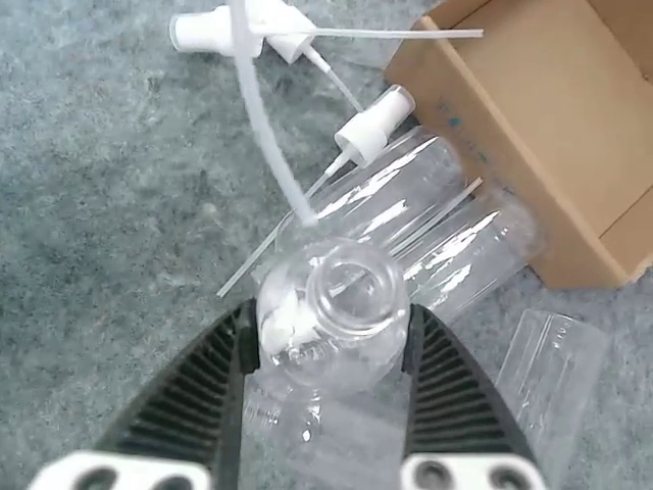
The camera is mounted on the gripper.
- Looking at this photo, what's the depth of the thin white tube at (267, 134) (cm)?
- approx. 24.2 cm
- How far does the camera sit from the spot at pixel (54, 37) (cm)?
- approx. 23.1 cm
- What's the distance from my viewpoint to the spot at pixel (384, 18) (cm)?
- approx. 26.6 cm
- distance camera the spot at pixel (591, 262)
(in cm)
- approx. 21.2 cm
- What's the camera's distance to the spot at pixel (568, 100) (cm)?
- approx. 28.1 cm
